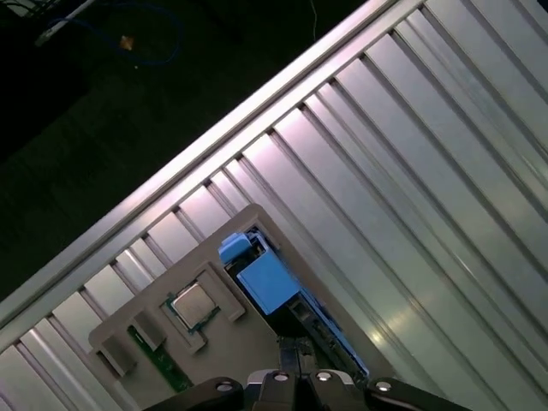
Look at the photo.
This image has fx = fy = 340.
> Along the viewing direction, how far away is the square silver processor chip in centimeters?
30.9 centimeters
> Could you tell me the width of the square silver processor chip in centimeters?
3.1 centimeters
